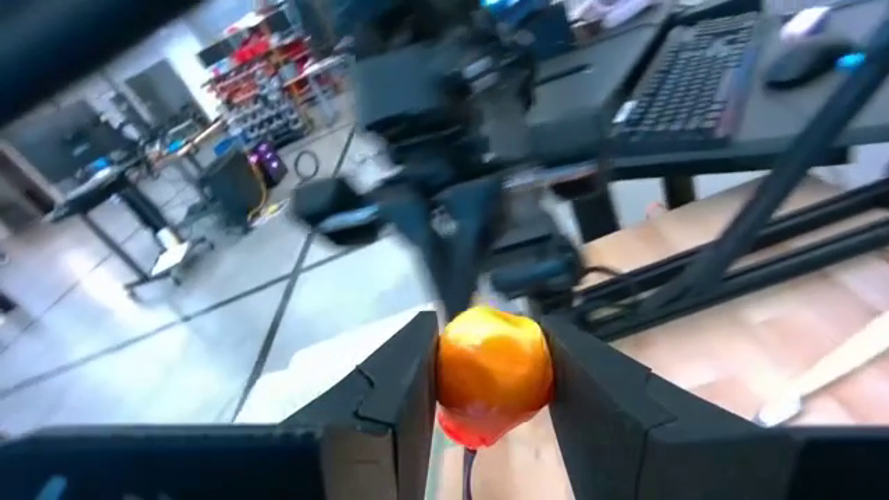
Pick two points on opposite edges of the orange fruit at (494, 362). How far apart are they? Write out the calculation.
Physical size: about 2.9 cm
Endpoints: (494, 310), (494, 442)
Size in the image = 442 - 310 = 132 px
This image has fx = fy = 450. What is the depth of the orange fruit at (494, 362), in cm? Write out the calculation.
Depth = focal length * physical size / size in the image = 450 * 2.9 / 132 = 9.9 cm
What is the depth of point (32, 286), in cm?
448.7
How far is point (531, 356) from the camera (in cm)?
9.3
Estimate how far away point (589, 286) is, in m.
0.528
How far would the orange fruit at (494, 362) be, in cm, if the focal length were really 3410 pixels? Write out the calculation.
Depth = focal length * physical size / size in the image = 3410 * 2.9 / 132 = 74.9 cm
